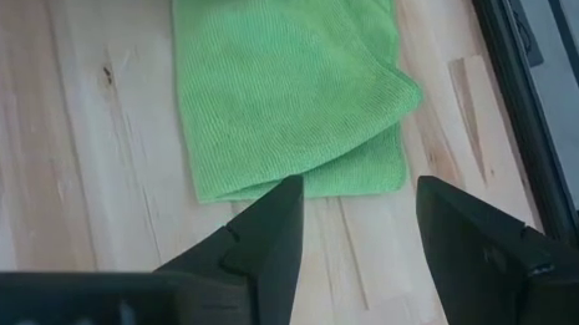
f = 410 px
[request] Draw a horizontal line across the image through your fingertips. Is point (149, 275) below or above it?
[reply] below
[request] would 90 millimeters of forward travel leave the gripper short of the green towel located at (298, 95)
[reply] yes
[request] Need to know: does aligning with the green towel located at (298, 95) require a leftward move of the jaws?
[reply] yes
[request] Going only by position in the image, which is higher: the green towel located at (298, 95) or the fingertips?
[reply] the green towel located at (298, 95)
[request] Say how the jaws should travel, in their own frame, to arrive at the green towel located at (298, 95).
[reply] 27 millimeters to the left, then 21 millimeters down, then 155 millimeters forward
